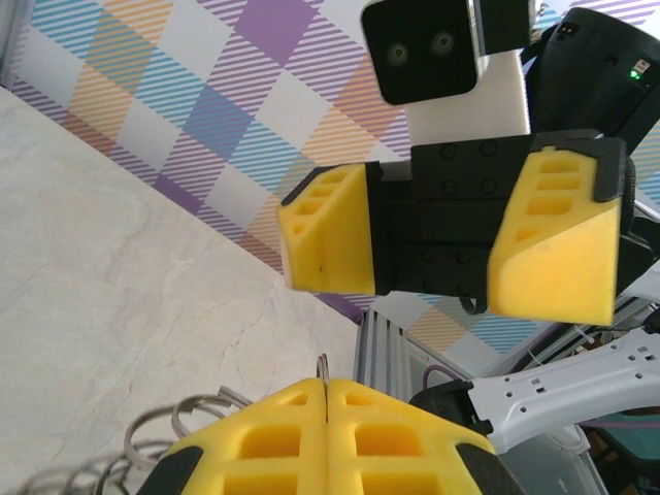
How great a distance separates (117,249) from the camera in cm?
48.8

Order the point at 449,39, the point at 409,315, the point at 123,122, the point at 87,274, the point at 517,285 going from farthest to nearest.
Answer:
the point at 409,315 > the point at 123,122 > the point at 87,274 > the point at 449,39 > the point at 517,285

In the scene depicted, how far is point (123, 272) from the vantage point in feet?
1.538

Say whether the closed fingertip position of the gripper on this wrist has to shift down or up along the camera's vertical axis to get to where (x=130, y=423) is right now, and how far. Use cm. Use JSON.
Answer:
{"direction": "down", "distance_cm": 11.8}

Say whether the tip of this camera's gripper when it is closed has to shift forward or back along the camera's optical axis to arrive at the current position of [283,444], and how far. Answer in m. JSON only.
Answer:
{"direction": "back", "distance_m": 0.021}

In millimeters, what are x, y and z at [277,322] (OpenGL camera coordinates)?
(-65, -103, -567)

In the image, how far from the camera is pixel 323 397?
3.15 inches

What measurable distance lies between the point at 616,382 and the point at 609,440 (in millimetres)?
2159

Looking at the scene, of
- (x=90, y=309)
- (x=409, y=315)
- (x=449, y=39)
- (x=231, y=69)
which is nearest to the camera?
(x=449, y=39)

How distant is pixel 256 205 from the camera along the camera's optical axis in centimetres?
69.3

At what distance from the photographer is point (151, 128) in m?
0.656

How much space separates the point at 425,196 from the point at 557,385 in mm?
319

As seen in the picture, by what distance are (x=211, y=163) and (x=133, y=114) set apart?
0.476 ft

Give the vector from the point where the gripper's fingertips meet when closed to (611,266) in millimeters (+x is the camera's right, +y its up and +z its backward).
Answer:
(68, 31, -4)

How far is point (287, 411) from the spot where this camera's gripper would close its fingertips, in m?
0.021

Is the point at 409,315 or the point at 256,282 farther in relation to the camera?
the point at 409,315

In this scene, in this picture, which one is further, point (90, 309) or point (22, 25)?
point (22, 25)

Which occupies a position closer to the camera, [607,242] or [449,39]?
[607,242]

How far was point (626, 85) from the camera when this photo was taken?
0.615 ft

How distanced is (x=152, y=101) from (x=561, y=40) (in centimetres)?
60.0

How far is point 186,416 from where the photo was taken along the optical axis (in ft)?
1.270

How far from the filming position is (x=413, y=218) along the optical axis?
18.3 centimetres

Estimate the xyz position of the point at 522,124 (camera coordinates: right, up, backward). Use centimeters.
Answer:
(7.7, 4.9, -15.6)

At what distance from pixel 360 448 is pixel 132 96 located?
27.69 inches

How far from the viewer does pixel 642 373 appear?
0.367m

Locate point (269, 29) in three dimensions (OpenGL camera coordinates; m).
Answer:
(-0.077, 0.310, -0.569)

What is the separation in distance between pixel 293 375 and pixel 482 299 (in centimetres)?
38.0
